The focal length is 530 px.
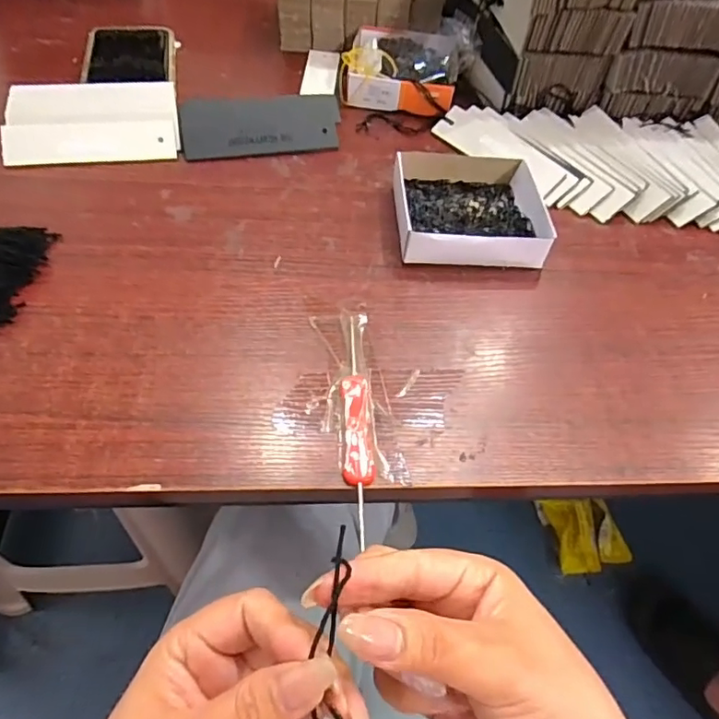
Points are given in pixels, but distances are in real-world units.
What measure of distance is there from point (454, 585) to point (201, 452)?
0.487 feet

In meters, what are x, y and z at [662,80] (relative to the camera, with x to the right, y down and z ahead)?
(0.266, -0.245, 0.470)

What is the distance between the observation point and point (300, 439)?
0.941 ft

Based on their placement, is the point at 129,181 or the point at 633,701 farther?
the point at 633,701

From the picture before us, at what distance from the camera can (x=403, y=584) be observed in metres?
0.189

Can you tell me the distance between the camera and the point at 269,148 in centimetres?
44.7

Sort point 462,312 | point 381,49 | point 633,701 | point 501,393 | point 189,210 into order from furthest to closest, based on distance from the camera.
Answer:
point 633,701 → point 381,49 → point 189,210 → point 462,312 → point 501,393

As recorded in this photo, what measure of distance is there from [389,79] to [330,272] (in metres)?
0.227

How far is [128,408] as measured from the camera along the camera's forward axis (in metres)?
0.293

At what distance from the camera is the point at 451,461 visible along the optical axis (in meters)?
0.288

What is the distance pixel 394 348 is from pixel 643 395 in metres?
0.153

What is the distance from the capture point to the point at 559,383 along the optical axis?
0.322 m

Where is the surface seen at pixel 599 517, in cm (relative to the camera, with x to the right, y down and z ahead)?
(44.8, 29.5, 99.9)

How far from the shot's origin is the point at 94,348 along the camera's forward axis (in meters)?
0.315

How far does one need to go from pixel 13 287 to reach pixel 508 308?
12.51 inches

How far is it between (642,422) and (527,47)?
325 mm

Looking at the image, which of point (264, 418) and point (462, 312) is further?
point (462, 312)

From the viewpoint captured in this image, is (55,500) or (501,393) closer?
(55,500)

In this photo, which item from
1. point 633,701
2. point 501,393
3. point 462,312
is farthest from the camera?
point 633,701

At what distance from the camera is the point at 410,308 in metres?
0.356

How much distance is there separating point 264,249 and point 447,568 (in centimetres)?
25.9

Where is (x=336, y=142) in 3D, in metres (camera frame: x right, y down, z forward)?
(-0.019, -0.185, 0.456)

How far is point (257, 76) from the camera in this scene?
52.6cm
